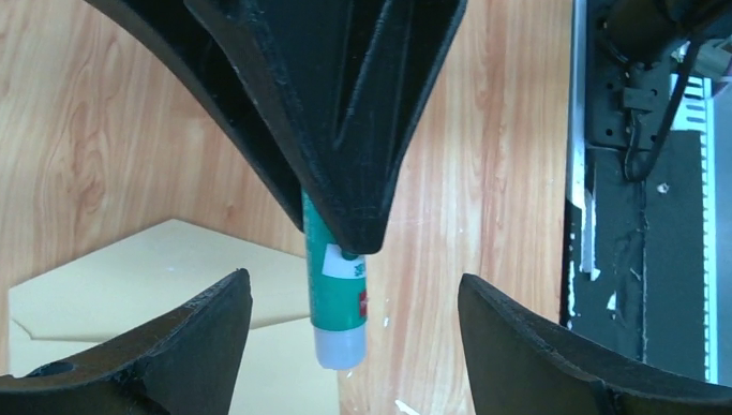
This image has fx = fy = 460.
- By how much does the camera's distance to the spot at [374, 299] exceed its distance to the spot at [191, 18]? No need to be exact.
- 22 cm
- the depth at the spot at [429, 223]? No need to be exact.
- 36 cm
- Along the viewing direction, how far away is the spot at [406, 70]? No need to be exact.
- 13 cm
